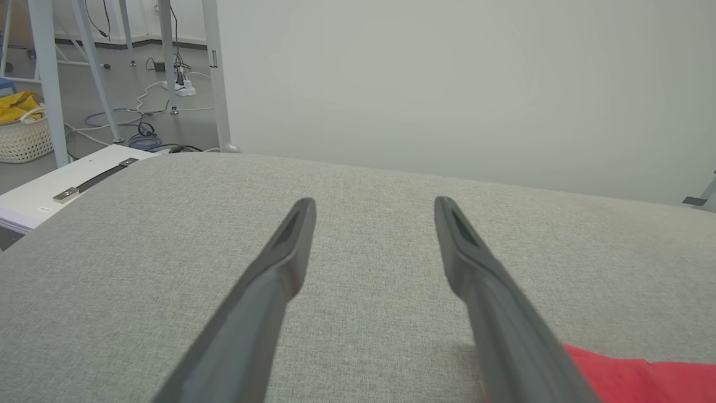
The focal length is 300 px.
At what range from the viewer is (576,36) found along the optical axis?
0.53m

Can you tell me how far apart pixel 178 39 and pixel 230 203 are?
2.80 meters

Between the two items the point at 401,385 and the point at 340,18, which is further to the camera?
the point at 340,18

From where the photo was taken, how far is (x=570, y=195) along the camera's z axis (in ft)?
1.60

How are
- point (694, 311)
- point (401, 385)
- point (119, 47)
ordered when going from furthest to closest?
1. point (119, 47)
2. point (694, 311)
3. point (401, 385)

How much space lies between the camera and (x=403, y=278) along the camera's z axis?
280 mm

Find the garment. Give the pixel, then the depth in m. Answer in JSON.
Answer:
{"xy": [646, 389], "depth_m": 0.193}

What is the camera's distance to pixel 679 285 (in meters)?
0.31

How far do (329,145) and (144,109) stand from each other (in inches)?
52.13

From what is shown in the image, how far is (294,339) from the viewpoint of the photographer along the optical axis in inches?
8.91

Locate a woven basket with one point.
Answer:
(7,139)

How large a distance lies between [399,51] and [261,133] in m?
0.36

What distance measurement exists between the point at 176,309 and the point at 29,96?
56.69 inches

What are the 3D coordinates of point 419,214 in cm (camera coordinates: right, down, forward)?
(7.5, 1.5, 36.4)

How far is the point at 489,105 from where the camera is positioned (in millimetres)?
617

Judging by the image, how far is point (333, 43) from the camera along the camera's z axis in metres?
0.58

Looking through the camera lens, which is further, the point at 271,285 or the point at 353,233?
the point at 353,233

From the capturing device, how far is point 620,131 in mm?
621

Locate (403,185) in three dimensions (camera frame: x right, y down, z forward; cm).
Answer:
(6.6, -2.3, 42.9)
